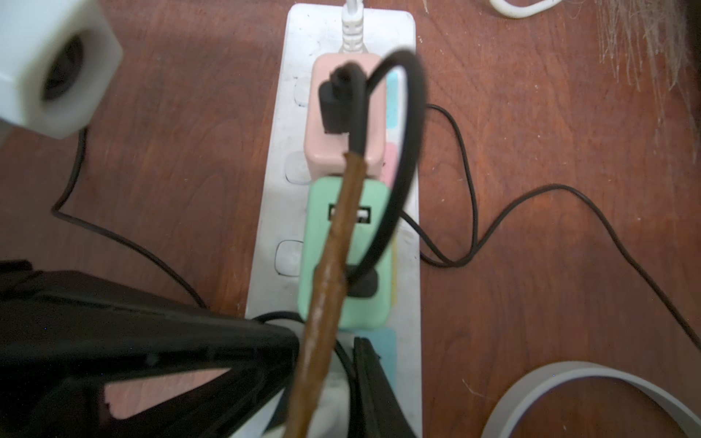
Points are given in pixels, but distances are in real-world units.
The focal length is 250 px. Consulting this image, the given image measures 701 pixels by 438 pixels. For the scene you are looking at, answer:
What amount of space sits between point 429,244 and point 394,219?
0.091m

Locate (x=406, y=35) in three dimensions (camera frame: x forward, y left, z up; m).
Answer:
(0.181, -0.048, 0.125)

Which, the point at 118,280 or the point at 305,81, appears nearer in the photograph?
the point at 118,280

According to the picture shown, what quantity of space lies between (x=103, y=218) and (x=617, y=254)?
306mm

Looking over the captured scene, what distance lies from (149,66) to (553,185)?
0.919 feet

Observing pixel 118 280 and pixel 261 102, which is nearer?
pixel 118 280

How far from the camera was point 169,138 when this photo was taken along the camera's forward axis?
158 millimetres

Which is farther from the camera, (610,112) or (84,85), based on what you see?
(610,112)

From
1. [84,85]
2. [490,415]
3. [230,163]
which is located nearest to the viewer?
[84,85]

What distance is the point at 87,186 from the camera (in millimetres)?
149

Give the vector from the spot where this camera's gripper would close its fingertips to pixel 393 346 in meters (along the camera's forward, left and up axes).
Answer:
(0.035, -0.027, -0.013)

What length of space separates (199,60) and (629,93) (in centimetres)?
30.7

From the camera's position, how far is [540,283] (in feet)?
0.463

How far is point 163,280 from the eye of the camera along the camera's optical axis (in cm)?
13.7

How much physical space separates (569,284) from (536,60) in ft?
0.490

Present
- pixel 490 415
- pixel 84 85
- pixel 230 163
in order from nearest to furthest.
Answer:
1. pixel 84 85
2. pixel 490 415
3. pixel 230 163

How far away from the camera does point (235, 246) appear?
5.58 inches

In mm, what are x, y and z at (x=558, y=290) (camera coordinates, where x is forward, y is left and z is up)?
(141, -124, -39)

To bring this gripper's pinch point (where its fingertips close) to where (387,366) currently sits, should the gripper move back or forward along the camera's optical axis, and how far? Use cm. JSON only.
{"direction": "forward", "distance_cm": 3.2}

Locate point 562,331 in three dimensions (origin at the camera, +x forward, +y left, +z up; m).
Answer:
(0.135, -0.122, -0.059)

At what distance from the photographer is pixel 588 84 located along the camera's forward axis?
176 millimetres

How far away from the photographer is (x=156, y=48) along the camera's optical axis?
6.88 inches

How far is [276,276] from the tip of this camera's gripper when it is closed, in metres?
0.060

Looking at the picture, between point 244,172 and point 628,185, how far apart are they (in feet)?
0.806

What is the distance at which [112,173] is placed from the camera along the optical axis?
15.1 centimetres

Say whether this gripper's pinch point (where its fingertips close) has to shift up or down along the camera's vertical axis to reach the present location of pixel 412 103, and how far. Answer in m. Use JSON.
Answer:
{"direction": "up", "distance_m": 0.074}

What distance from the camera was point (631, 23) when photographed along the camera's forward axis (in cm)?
19.1
